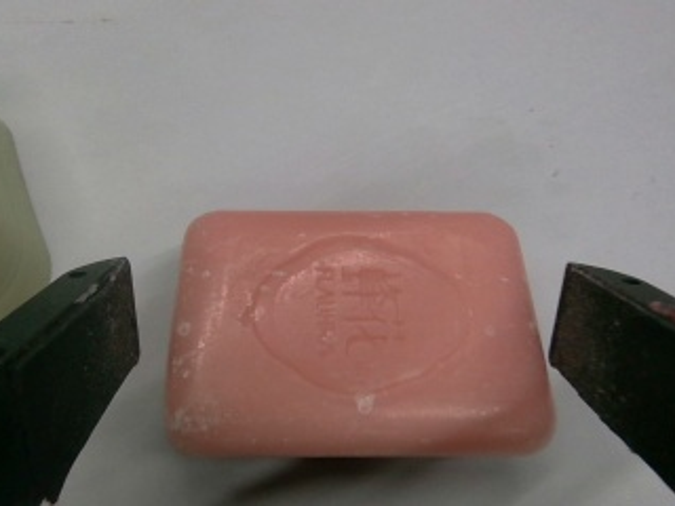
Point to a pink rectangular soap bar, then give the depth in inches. (357, 334), 3.6in
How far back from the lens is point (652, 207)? Relative to the camera, point (652, 207) sits at a depth of 5.8in.
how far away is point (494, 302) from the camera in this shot The camera is separated from point (494, 302) by 3.8in.
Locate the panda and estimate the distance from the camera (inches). I don't see the panda anywhere in the frame.
